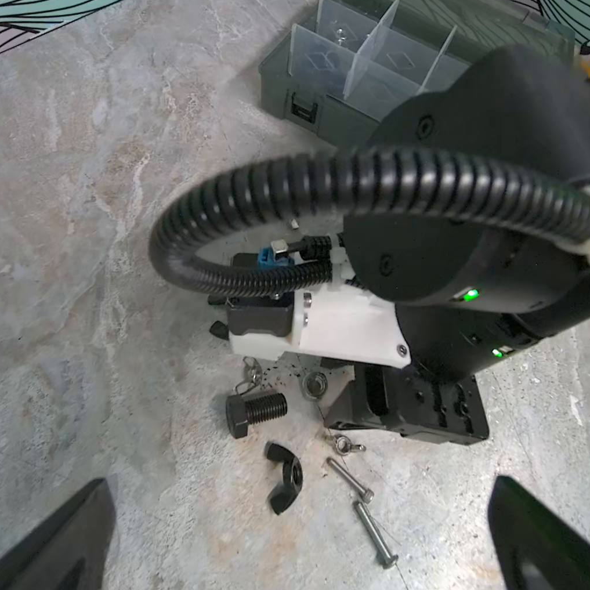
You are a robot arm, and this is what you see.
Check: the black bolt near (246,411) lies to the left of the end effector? Yes
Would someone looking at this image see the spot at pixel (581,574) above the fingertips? No
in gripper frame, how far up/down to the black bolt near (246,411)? 4.5 inches down
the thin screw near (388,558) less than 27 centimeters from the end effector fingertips Yes
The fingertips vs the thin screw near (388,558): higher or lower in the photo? Higher
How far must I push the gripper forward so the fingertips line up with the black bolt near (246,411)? 5.3 inches
